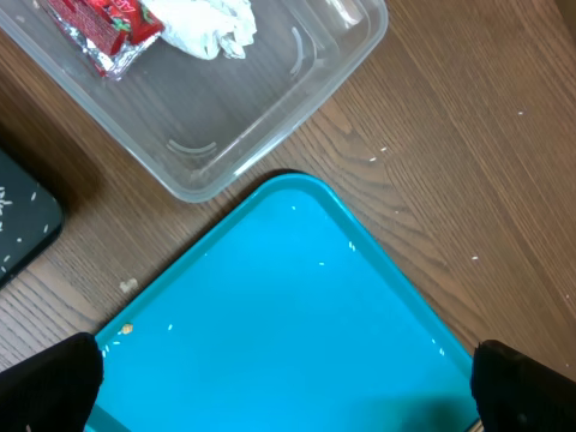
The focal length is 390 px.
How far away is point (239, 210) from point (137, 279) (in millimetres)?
107

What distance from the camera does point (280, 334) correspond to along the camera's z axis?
0.375 meters

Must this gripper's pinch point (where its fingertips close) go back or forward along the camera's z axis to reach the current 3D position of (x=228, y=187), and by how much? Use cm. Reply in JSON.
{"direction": "forward", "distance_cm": 24.9}

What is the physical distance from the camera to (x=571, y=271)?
1.499ft

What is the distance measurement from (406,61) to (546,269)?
29.1cm

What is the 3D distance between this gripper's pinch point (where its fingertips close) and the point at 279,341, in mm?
294

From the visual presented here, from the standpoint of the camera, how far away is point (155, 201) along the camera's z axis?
332 mm

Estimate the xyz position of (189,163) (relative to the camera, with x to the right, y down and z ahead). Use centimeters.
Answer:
(-8.4, -4.4, 33.1)

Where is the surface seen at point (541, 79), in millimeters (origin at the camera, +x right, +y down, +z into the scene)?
(268, -144, 408)

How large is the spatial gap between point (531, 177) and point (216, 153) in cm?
33.9

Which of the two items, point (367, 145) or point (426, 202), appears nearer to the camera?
point (367, 145)

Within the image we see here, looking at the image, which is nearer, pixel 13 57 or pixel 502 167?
pixel 13 57

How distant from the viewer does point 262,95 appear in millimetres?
338

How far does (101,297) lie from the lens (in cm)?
33.2

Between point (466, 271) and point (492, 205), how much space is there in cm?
7.6

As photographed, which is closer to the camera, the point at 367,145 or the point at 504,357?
the point at 504,357

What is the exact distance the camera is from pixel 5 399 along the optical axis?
6.4 cm

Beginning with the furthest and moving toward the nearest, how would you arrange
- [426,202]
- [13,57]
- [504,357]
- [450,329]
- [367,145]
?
1. [450,329]
2. [426,202]
3. [367,145]
4. [13,57]
5. [504,357]

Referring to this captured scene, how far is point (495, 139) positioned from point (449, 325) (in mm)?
205

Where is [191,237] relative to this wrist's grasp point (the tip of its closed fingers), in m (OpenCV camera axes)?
(-0.084, -0.016, 0.248)

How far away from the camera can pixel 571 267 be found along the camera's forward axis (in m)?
0.456

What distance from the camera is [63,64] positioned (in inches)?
11.69

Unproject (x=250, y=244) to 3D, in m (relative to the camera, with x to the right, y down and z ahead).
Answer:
(-0.034, 0.026, 0.355)

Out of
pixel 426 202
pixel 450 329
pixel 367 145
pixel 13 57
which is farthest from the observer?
pixel 450 329

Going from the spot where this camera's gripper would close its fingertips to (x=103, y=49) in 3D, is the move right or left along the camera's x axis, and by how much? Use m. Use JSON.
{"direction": "left", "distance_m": 0.124}

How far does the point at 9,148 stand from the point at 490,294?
0.483 meters

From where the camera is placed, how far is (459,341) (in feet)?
1.415
